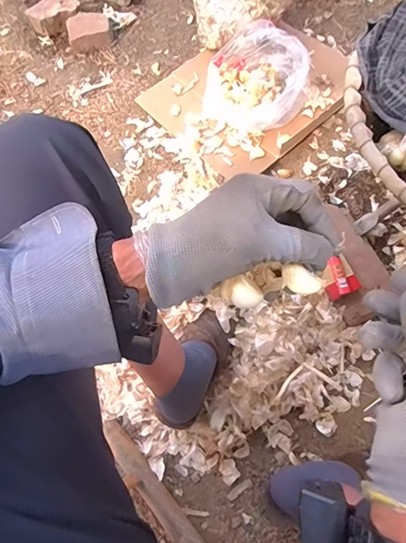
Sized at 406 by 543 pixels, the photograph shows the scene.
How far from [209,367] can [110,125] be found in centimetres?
67.8

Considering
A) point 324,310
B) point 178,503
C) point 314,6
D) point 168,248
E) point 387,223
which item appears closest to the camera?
point 168,248

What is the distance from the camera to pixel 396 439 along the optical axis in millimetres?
253

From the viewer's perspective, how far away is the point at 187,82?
1.049m

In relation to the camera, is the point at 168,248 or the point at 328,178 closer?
the point at 168,248

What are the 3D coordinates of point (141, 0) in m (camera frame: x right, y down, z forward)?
(-0.182, -0.804, 1.187)

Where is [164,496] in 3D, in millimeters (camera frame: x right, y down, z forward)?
(-63, 367, 662)

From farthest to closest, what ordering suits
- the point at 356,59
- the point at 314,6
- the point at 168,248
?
the point at 314,6
the point at 356,59
the point at 168,248

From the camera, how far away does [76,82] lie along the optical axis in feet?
3.531

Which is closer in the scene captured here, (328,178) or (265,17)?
(328,178)

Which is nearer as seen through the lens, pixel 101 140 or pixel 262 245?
pixel 262 245

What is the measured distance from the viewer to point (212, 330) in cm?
70.4

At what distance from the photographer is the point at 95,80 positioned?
42.40 inches

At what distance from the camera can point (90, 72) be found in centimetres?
109.3

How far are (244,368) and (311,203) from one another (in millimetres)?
454

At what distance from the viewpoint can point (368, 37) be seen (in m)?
0.561

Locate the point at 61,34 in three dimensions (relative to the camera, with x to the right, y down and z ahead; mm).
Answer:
(-405, -678, 1143)

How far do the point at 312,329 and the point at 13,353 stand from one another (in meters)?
0.590

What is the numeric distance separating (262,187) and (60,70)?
104.1 cm

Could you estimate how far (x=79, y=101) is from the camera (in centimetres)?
104.8

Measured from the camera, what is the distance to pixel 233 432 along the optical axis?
699 millimetres

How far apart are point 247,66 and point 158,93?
24.1cm

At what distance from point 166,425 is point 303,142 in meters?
0.706
